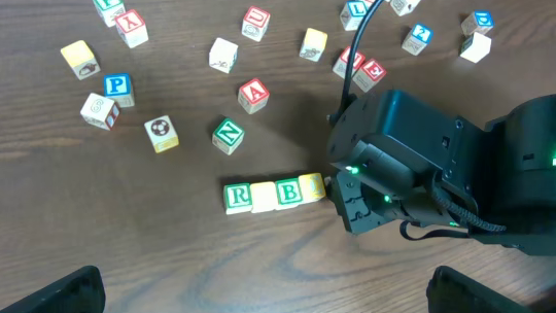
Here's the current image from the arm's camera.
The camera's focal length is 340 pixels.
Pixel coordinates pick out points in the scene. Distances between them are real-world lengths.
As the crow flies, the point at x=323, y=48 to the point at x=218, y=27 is 15.8 cm.
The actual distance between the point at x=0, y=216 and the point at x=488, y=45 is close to 72.1 cm.
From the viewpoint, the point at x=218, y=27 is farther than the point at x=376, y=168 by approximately 27.8 cm.
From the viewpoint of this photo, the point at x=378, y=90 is 51.8 cm away.
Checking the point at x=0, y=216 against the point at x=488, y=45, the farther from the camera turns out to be the point at x=488, y=45.
